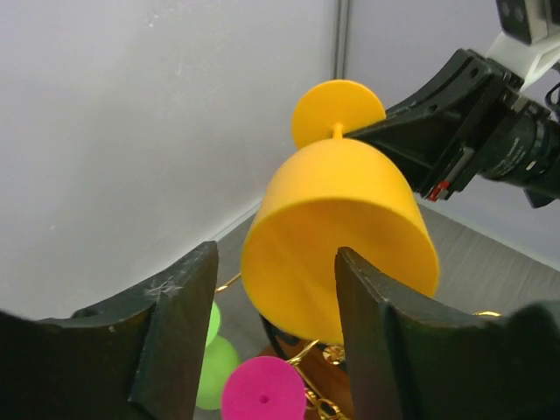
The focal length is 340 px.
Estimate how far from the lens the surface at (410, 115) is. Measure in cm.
24.7 cm

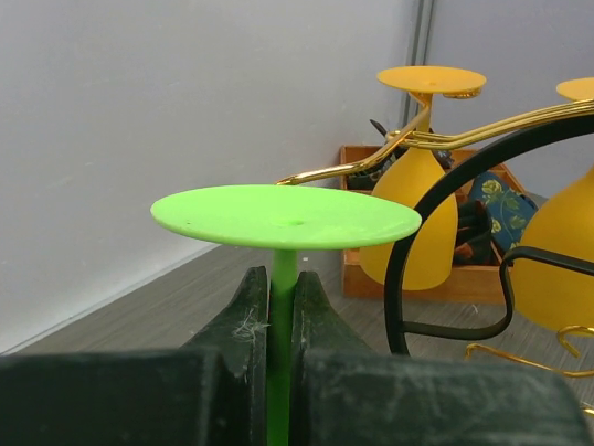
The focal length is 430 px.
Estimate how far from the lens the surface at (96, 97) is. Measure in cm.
42.8 cm

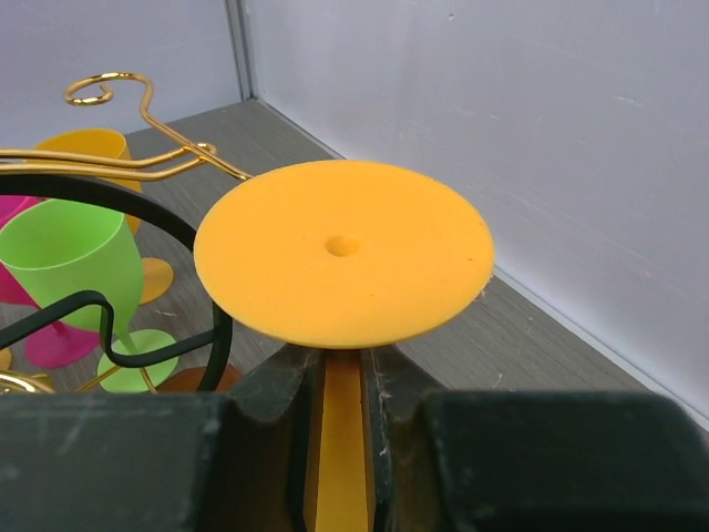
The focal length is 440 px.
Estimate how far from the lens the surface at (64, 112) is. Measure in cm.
71.9 cm

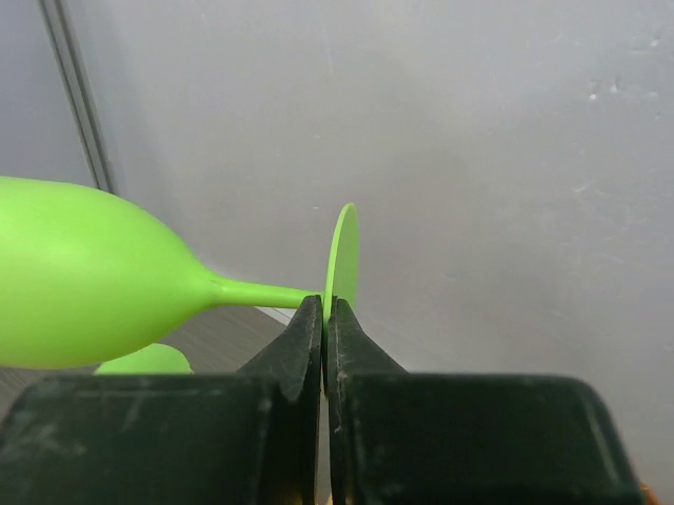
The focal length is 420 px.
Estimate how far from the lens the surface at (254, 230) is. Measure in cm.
66.8 cm

